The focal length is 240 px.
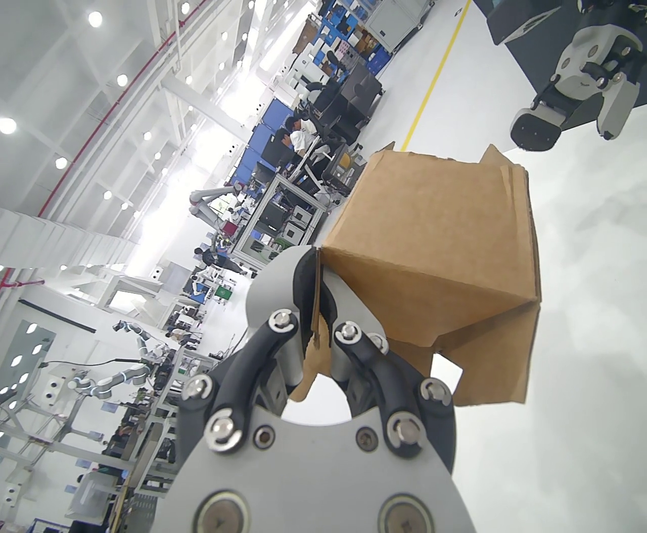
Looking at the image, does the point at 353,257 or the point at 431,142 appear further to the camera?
the point at 431,142

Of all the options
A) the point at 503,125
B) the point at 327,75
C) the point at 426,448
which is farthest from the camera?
the point at 327,75

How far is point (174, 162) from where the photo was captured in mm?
7968

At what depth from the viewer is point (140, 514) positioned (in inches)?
111.99

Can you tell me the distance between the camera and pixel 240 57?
7.691m

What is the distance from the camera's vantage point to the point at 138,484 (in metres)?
2.813

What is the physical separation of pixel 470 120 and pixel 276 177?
6.974 feet

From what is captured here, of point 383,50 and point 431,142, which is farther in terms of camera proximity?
point 383,50

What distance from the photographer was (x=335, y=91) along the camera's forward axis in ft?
12.880

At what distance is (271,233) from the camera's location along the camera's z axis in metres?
3.580

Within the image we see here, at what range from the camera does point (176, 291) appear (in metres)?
8.543

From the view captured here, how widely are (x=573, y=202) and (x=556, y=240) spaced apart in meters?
0.074

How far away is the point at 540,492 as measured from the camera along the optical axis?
0.257 meters

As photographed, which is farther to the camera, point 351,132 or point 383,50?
point 383,50

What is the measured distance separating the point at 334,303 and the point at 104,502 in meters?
4.749

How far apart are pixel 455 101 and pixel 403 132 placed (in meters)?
0.635

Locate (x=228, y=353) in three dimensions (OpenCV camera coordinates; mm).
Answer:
(-1595, 1540, 4387)

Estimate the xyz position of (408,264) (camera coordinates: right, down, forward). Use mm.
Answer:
(44, -3, 115)

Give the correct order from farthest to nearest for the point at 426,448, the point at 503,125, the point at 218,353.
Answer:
the point at 218,353 → the point at 503,125 → the point at 426,448

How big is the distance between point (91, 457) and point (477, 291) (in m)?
4.694

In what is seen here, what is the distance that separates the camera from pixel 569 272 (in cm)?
34.6

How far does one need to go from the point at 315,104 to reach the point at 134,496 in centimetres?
651.9

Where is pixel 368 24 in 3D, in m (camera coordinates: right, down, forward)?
(1.034, -4.847, 4.469)
